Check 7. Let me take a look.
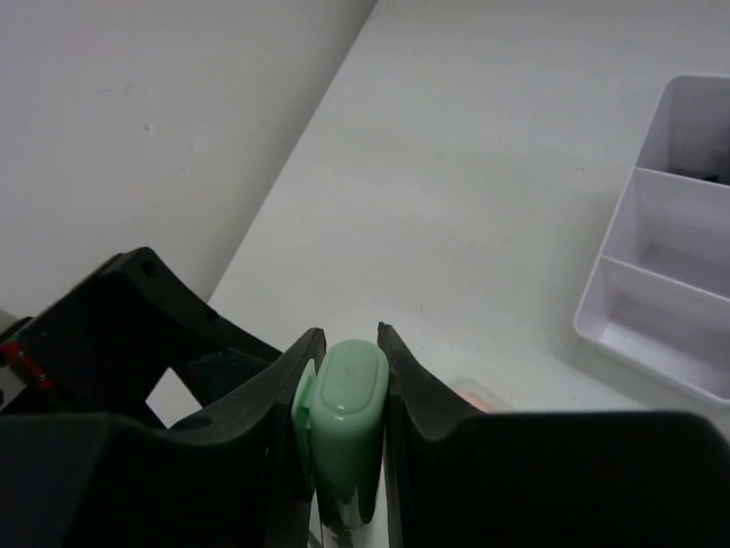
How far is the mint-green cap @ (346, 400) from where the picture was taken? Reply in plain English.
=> From the lens, the mint-green cap @ (346, 400) is about 8.8 cm away.
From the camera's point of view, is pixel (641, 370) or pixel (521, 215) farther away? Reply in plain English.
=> As for pixel (521, 215) and pixel (641, 370), the farther away is pixel (521, 215).
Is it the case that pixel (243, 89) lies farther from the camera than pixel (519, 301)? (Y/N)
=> Y
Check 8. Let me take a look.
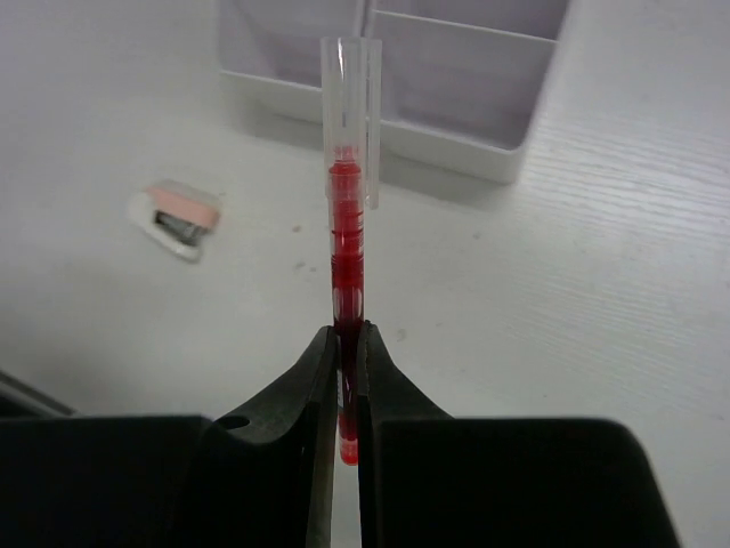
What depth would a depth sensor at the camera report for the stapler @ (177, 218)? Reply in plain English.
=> The camera is separated from the stapler @ (177, 218) by 33.7 cm.
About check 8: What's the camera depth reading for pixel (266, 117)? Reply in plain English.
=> Along the camera's viewing axis, pixel (266, 117) is 34.2 cm out.
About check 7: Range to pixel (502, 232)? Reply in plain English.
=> From the lens, pixel (502, 232) is about 41.9 cm away.
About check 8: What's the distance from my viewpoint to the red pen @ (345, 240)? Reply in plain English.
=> The red pen @ (345, 240) appears at a camera distance of 12.5 cm.
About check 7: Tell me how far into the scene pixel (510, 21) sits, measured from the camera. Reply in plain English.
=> Relative to the camera, pixel (510, 21) sits at a depth of 49.3 cm.
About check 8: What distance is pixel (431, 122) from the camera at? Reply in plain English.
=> The depth of pixel (431, 122) is 30.4 cm.
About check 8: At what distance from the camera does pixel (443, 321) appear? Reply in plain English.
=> Along the camera's viewing axis, pixel (443, 321) is 29.9 cm out.
